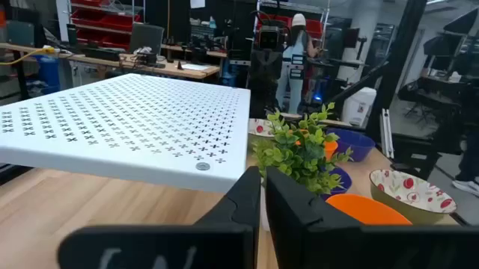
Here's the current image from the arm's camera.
**Where's the orange bowl at pixel (371, 212) relative to you, gripper frame, all three ways?**
18.3 centimeters to the right, 17.3 centimeters down and 20.3 centimeters forward in the hand's frame.

**Follow the gripper's pointing line: does it get within 3.1 centimeters of the small plant at pixel (293, 152)?**
no

**how far do the fingers have to go forward to get to the small plant at pixel (293, 152)**
16.1 centimeters or so.

